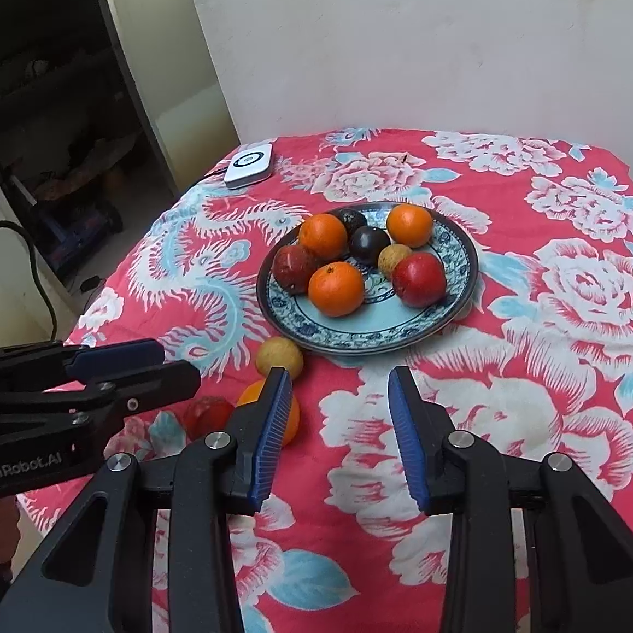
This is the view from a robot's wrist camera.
I'm curious how wide the red fruit at column 418, row 276 is. 0.030 metres
Estimate the distance between the camera and the tan fruit at column 275, row 352. 0.173 metres
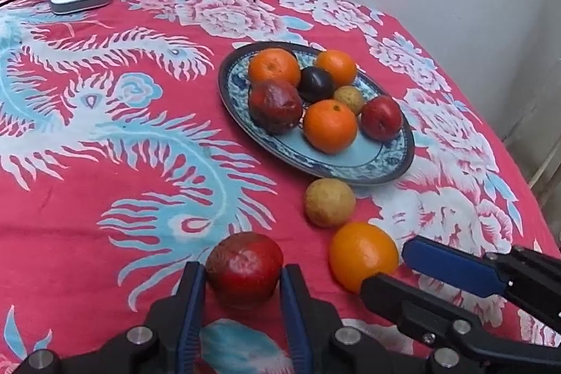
I'm curious how wide the tan fruit at column 329, row 199 is. 0.027 metres
Estimate the distance between the camera and the blue patterned plate. 0.205 metres
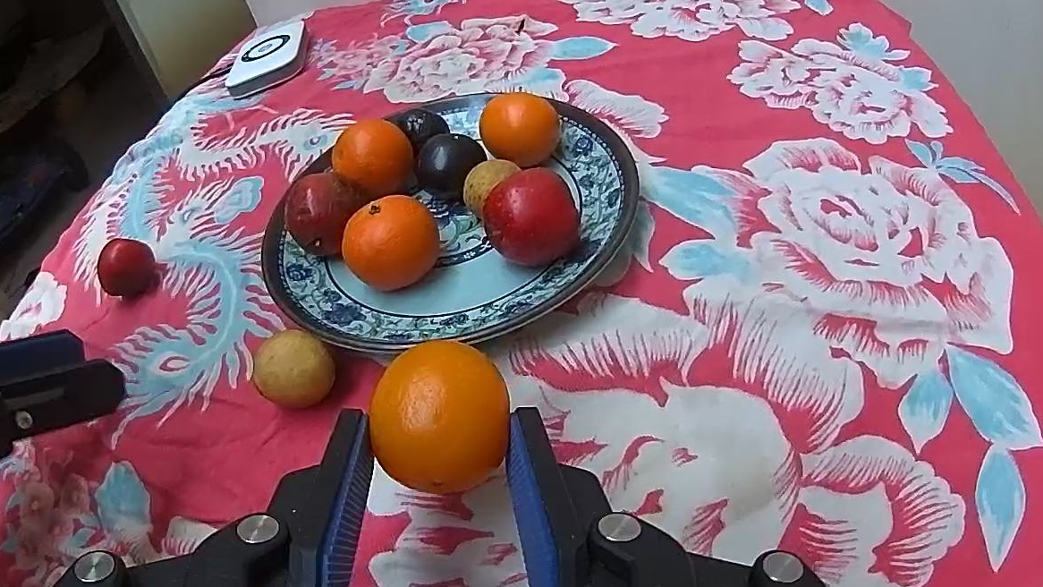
I'm curious how wide the dark red fruit at column 532, row 220 is. 0.029 metres
Estimate the distance between the camera and the small yellow fruit at column 294, row 370. 0.163 metres
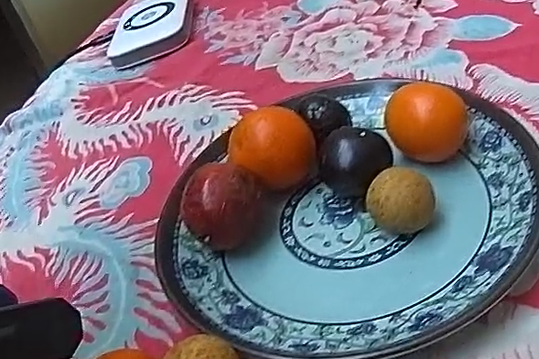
I'm curious how wide the orange at column 426, row 119 is. 0.032 metres
Estimate the distance between the camera and the blue-patterned plate. 0.191 metres
